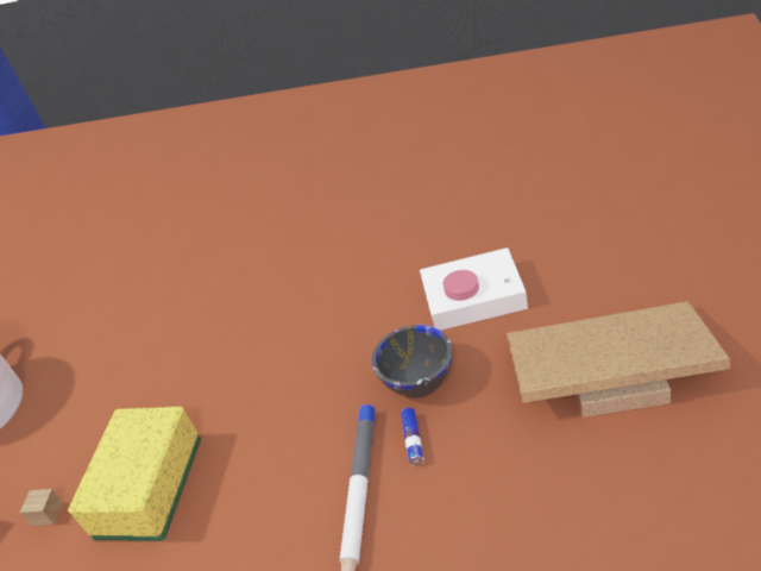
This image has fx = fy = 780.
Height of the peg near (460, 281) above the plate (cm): 0.8
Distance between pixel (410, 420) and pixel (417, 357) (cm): 6.4
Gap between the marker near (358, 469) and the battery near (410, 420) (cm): 1.9
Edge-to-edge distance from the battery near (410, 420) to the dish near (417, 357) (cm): 1.0
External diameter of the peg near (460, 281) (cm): 2.9
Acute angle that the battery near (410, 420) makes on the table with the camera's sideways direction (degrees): 84
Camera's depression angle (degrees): 40
